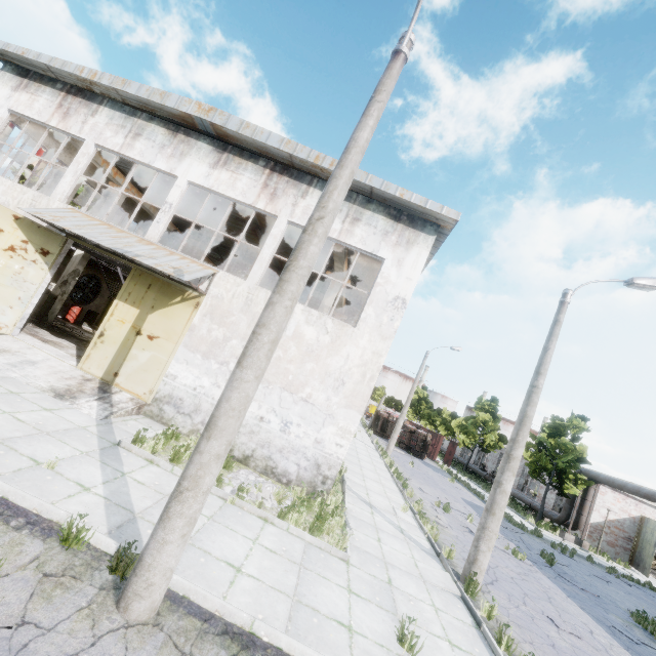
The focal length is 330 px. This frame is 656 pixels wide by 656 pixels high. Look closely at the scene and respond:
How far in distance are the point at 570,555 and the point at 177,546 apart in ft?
78.1

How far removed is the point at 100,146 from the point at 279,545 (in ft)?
49.1

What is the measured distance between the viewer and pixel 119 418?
9492 millimetres

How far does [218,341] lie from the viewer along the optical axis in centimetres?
1095

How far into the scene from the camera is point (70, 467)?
20.1 ft

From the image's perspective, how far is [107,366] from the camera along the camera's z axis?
10930 mm

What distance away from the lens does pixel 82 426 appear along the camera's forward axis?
7.98 meters

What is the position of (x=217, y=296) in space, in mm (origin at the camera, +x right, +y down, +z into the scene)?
(-3771, -1070, 11227)

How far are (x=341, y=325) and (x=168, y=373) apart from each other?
5935 millimetres

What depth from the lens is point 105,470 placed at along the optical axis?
6.55 meters

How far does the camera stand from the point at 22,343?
36.3ft

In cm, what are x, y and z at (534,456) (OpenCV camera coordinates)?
(1640, 1022, 2605)

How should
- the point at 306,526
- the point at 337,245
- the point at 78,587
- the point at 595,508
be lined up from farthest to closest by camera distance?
the point at 595,508
the point at 337,245
the point at 306,526
the point at 78,587

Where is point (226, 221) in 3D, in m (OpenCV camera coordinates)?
(-6.59, -6.86, 21.20)

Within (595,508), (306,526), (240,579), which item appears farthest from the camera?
(595,508)

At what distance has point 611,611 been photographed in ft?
39.8

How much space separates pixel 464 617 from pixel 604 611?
9.21 meters

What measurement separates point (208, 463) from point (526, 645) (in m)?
8.35

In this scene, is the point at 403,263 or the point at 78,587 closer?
the point at 78,587

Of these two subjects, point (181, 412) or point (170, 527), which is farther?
point (181, 412)

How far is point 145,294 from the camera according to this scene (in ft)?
37.2

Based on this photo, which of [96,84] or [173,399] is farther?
[96,84]

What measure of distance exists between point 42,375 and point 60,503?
6423 millimetres
